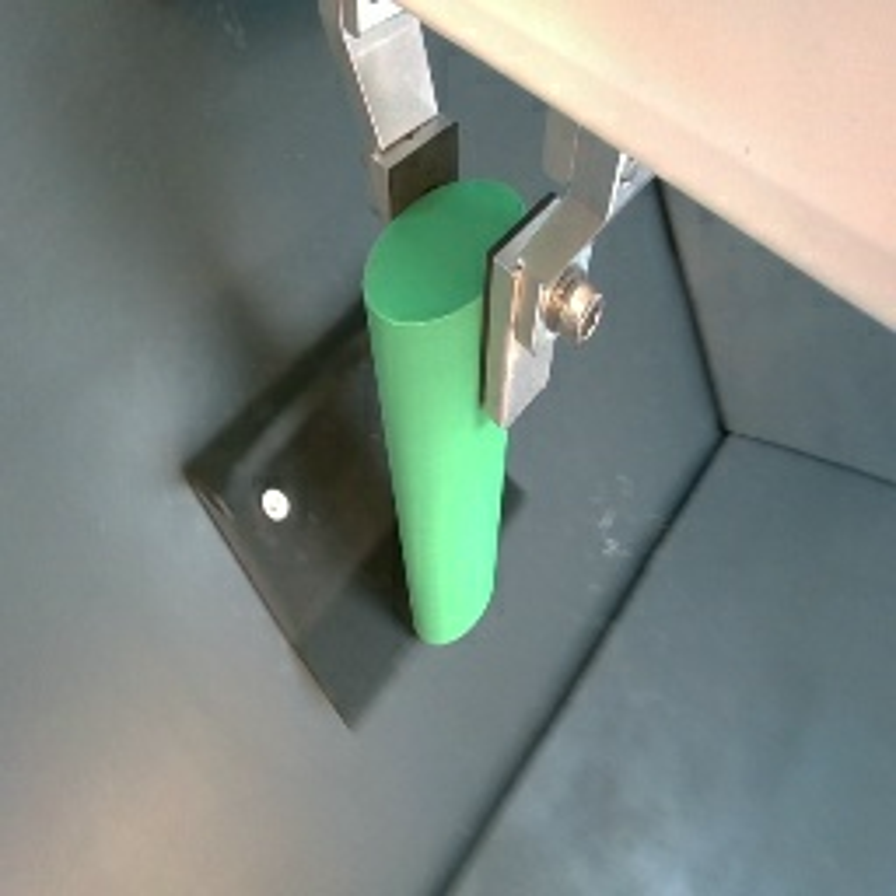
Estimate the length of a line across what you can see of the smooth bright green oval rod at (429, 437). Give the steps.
Real size ≈ 14.4 cm
Opposite edges: (416, 627), (448, 187)
Size in pixels = √((448 - 416)² + (627 - 187)²) = 441 px
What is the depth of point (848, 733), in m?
0.344
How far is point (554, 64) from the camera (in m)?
0.077
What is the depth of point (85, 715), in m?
0.210
